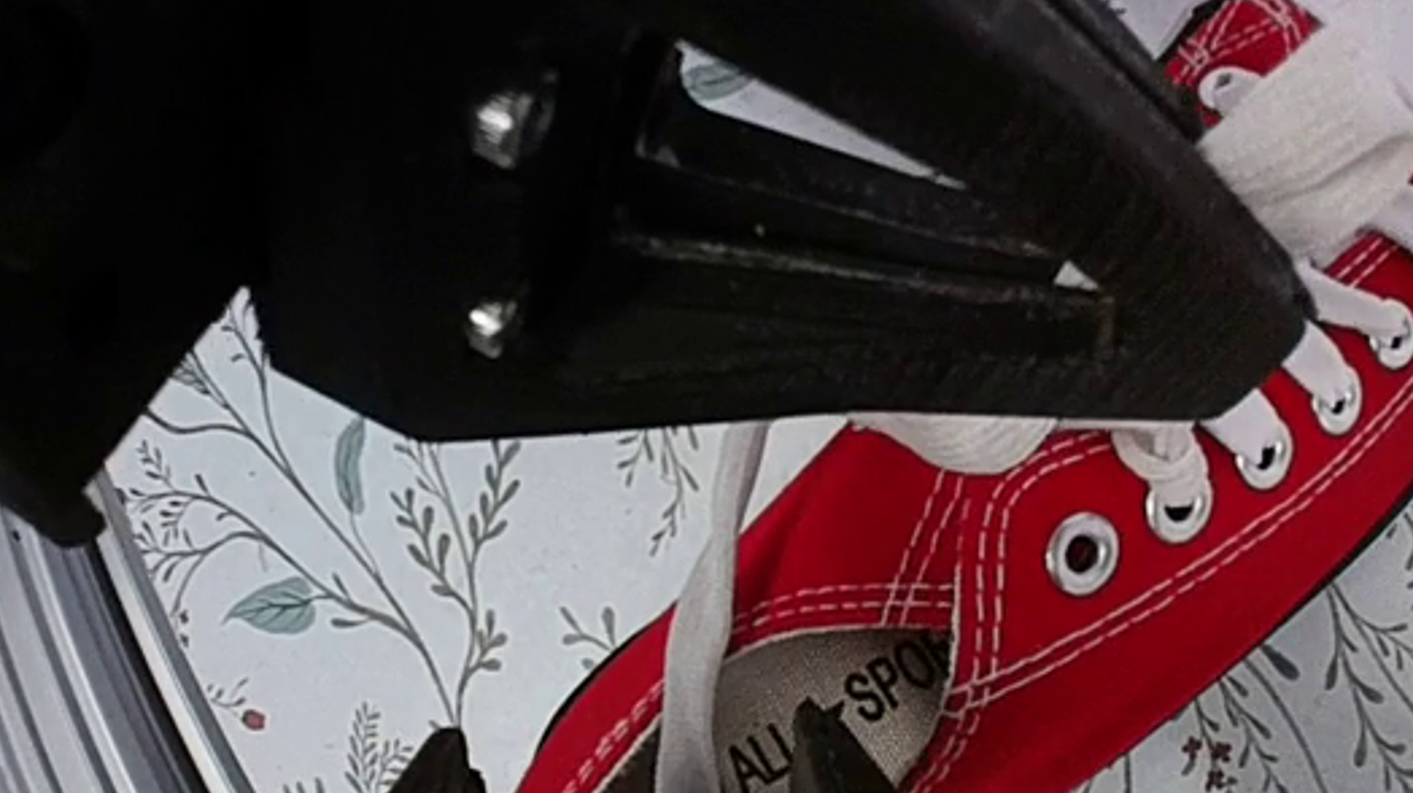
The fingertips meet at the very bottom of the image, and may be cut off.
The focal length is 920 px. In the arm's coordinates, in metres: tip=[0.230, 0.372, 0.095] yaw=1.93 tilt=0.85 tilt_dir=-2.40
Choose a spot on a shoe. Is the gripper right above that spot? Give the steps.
Shoe: at (1007, 594)
Spot straight below the gripper: (691, 740)
Error right in the image ≈ 0.041 m
Error up in the image ≈ 0.017 m
Image right, in the arm's axes = (cos(yaw), sin(yaw)) = (cos(1.93), sin(1.93)) = (-0.352, 0.936)
Image up, in the arm's axes = (-sin(yaw), cos(yaw)) = (-0.936, -0.352)
Move = error right × image right + error up × image up = 0.041 × (-0.352, 0.936) + 0.017 × (-0.936, -0.352) = (-0.030, 0.032) m
Target = tip + move = (0.230, 0.372) + (-0.030, 0.032) = (0.200, 0.404) m
Length of the move = √((-0.030)² + 0.032²) = 0.044 m
Lined up (within 0.02 m)? 0.044 ≥ 0.02, so no
